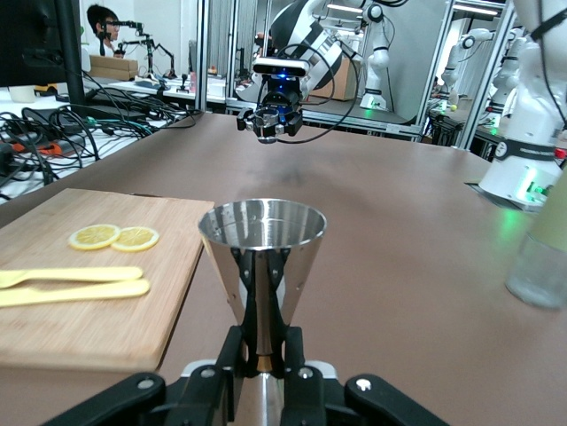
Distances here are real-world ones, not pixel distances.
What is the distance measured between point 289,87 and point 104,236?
43.7 centimetres

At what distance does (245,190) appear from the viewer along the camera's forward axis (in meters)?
0.697

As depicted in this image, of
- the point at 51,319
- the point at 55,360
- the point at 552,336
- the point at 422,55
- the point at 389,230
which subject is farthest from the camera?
the point at 422,55

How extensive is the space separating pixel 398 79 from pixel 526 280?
2509mm

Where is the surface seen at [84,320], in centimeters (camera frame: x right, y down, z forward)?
(-17.9, 9.2, 30.1)

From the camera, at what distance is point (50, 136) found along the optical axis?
0.761 meters

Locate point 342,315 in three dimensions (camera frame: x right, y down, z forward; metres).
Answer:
(0.062, 0.110, 0.382)

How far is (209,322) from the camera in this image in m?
0.344

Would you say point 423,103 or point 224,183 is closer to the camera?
point 224,183

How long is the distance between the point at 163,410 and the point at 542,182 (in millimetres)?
983

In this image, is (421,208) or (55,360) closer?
(55,360)

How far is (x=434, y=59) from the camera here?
2.017 metres

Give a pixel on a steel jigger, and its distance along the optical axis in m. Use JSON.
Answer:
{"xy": [261, 254], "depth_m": 0.106}

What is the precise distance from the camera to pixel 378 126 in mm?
2145

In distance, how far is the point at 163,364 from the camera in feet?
0.951

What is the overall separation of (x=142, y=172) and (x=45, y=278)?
40.7 centimetres

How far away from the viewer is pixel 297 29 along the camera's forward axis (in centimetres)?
69.8

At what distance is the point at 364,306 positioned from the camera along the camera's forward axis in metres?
0.401
